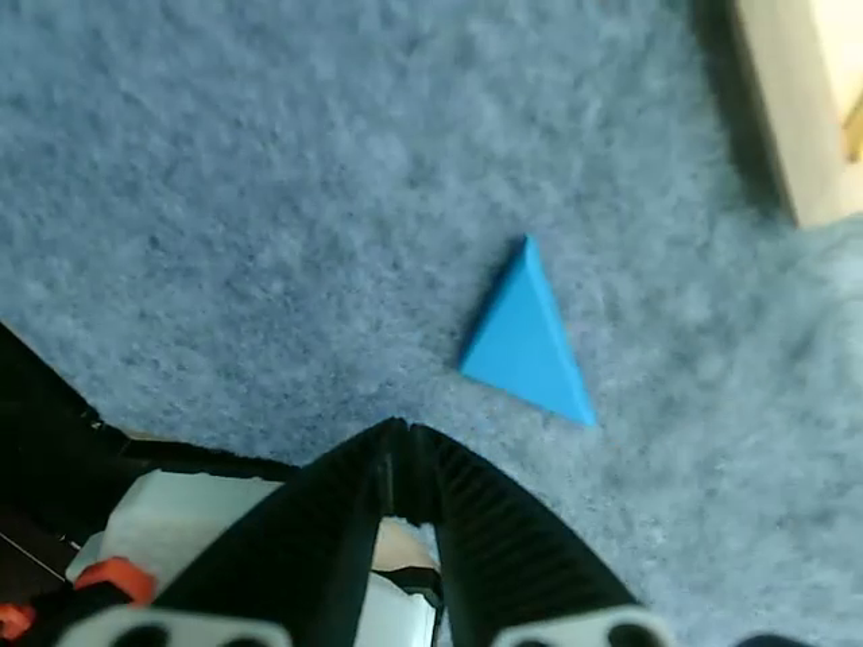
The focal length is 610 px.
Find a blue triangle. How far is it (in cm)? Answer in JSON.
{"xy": [529, 339], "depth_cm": 13.3}
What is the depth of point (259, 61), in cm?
10.9
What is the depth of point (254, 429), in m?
0.159
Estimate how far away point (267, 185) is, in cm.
12.1
